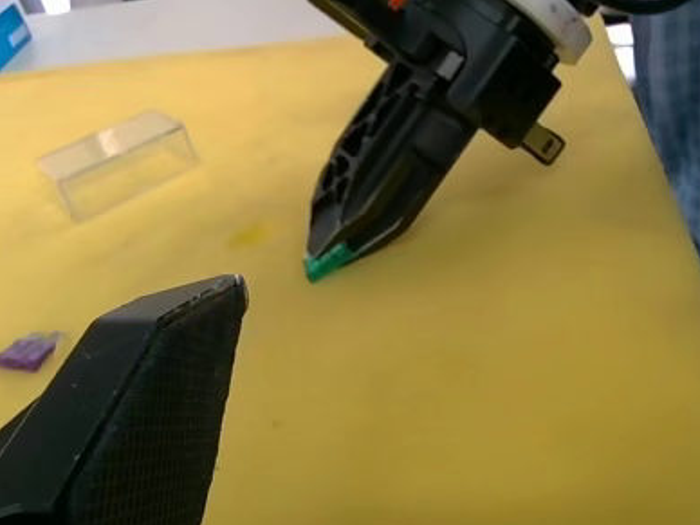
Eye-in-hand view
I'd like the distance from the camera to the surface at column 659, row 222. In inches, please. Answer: roughly 10 inches
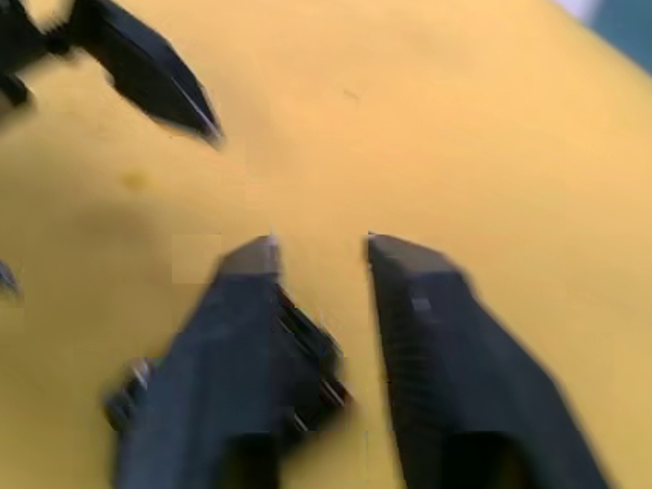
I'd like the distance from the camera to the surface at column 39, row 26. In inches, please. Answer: roughly 8 inches
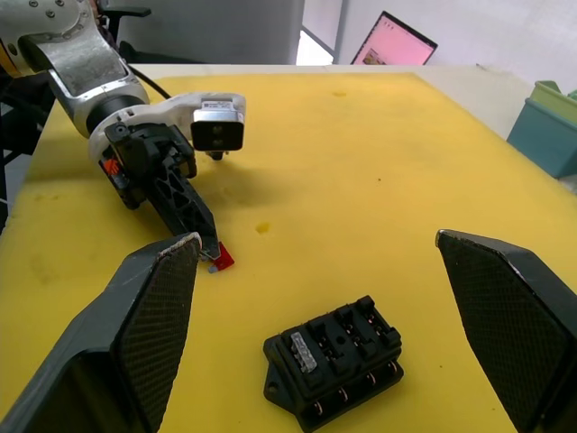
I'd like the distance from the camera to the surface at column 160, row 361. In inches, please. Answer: roughly 3 inches
